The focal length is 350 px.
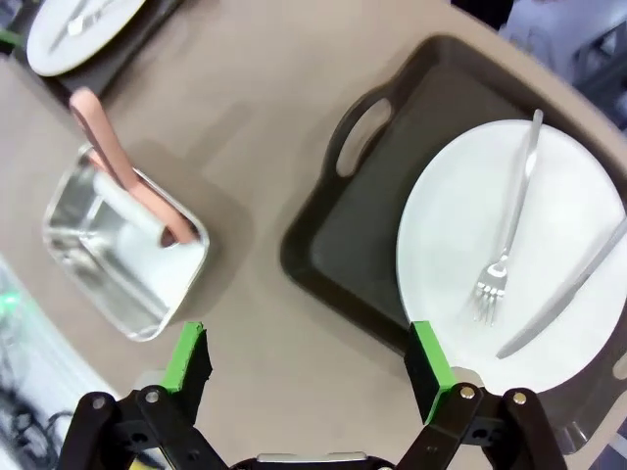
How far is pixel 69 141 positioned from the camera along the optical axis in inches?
14.43

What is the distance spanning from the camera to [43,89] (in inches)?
14.95

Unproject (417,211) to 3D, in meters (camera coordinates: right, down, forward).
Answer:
(0.087, -0.025, 0.293)

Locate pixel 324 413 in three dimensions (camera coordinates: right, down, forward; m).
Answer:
(0.009, 0.169, 0.318)

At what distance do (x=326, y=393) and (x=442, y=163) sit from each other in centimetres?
23.8

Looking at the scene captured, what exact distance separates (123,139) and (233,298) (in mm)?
223

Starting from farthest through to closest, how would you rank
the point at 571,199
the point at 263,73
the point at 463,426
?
the point at 263,73 > the point at 571,199 > the point at 463,426

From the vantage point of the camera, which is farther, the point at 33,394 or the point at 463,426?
the point at 33,394

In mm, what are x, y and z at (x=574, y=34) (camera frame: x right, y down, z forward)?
(1133, -901, 1058)

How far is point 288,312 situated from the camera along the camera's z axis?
32.6cm

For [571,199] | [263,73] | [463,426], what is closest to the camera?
[463,426]

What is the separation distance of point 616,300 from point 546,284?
9.4 cm

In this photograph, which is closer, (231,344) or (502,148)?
(502,148)

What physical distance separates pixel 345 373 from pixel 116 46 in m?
0.48

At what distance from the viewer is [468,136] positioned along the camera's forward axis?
0.954 ft

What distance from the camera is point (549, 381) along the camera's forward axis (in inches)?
10.61

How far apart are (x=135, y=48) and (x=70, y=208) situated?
0.21 meters

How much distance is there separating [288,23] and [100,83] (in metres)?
0.25

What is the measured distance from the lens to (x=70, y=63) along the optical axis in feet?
1.15

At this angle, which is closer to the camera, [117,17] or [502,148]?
[502,148]

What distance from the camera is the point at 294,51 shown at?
1.109 ft

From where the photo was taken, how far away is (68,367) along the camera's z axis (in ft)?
4.20

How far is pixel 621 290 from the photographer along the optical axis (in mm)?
264
